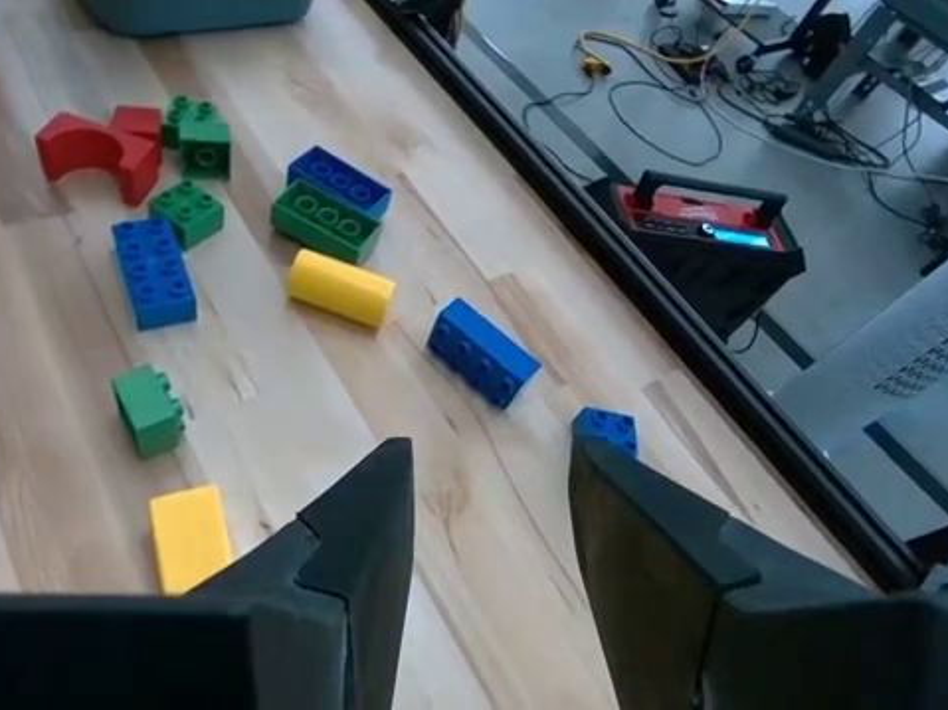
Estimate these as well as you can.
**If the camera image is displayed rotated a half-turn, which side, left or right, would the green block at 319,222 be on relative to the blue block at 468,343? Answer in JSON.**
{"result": "right"}

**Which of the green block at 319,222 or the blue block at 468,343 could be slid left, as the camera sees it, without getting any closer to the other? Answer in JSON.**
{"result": "the green block"}

